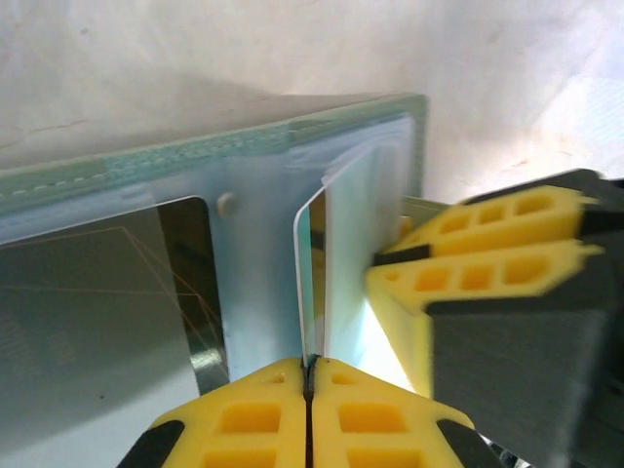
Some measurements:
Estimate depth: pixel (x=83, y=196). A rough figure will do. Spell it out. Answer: Seven centimetres
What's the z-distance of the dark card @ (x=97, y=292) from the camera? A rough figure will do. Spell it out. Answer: Eight centimetres
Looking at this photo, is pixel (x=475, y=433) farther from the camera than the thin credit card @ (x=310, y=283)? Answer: No
